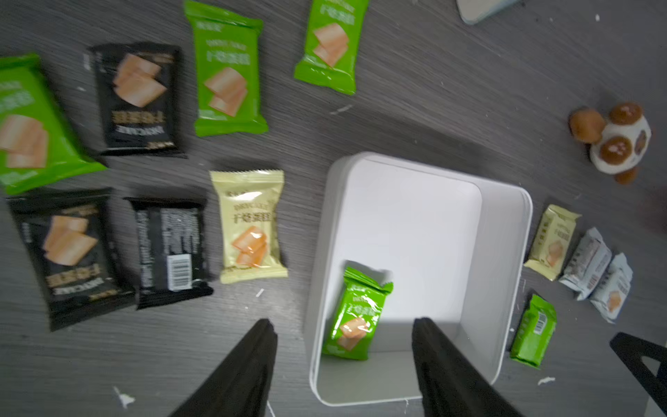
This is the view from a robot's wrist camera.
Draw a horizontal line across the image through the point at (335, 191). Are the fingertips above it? no
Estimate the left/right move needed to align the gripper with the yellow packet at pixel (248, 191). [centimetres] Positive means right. -7.1
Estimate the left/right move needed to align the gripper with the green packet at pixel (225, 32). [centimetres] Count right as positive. -8.1
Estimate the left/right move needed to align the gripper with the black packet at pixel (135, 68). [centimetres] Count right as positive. -13.8
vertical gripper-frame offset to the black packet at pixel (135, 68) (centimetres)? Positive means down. -9.3
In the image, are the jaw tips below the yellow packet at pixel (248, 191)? yes
